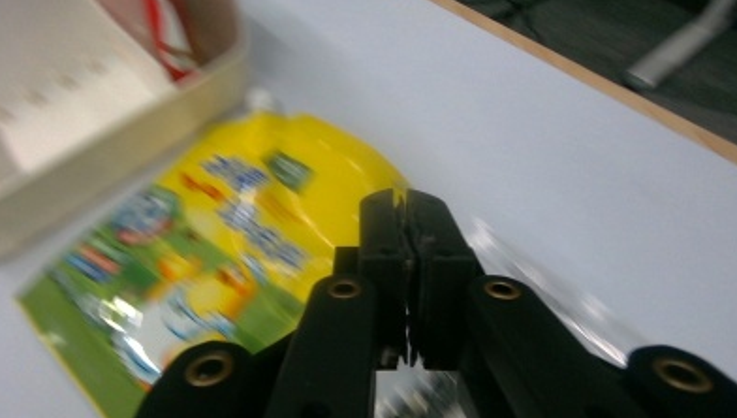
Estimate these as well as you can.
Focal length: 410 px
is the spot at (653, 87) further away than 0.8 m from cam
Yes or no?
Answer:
yes
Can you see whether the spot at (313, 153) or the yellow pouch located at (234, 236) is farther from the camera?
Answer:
spot at (313, 153)
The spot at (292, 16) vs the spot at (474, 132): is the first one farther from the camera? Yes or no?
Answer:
yes
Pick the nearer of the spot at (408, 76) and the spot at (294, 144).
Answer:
spot at (294, 144)
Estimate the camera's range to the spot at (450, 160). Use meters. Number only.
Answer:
0.278
